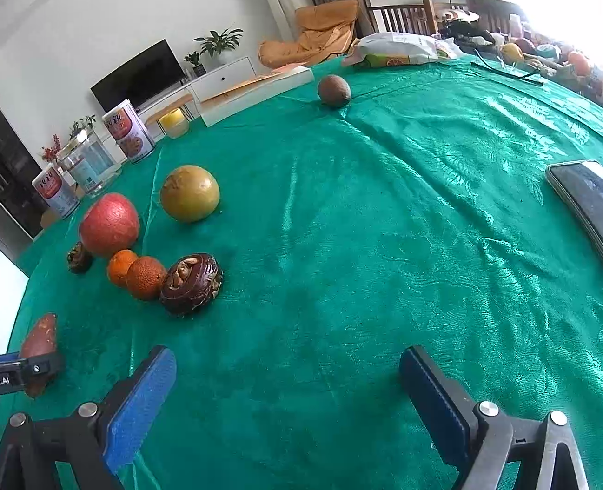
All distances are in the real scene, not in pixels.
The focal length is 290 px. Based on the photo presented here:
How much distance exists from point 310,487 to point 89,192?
58.8 cm

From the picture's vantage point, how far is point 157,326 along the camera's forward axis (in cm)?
17.3

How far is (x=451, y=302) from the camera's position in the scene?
126mm

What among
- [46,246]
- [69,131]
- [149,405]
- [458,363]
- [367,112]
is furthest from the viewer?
[69,131]

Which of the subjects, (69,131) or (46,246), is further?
(69,131)

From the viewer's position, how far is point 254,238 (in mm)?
202

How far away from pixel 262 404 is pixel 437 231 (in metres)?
0.14

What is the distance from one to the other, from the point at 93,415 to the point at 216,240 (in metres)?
0.17

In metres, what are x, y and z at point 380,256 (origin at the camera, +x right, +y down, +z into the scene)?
(0.045, 0.006, 0.159)

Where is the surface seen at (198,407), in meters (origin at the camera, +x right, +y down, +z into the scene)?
(-0.054, 0.084, 0.126)

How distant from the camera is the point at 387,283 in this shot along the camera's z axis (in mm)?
145

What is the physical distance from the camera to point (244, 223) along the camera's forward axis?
21.8 centimetres

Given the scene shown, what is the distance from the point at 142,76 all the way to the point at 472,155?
116.33 inches

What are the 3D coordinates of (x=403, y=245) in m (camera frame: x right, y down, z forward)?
(0.059, -0.001, 0.159)

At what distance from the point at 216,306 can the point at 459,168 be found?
199mm

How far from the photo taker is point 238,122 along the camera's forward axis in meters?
0.40

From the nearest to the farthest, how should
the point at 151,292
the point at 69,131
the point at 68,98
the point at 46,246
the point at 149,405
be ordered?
the point at 149,405 → the point at 151,292 → the point at 46,246 → the point at 68,98 → the point at 69,131

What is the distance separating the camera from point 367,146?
0.24 meters

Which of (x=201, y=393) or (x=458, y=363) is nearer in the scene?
(x=458, y=363)

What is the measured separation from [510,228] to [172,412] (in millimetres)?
223

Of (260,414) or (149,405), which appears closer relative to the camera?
(149,405)

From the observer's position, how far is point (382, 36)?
1.321ft

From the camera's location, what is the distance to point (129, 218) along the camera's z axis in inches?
9.69
